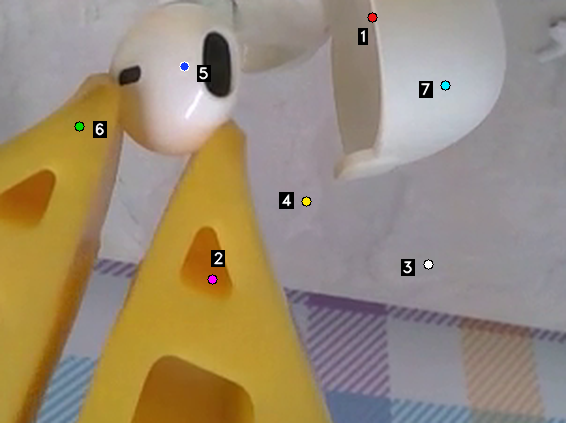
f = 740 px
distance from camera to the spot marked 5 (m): 0.07
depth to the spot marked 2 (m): 0.07
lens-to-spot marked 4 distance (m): 0.59
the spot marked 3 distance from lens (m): 0.67
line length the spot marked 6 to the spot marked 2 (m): 0.02
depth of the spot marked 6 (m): 0.07
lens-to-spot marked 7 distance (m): 0.07
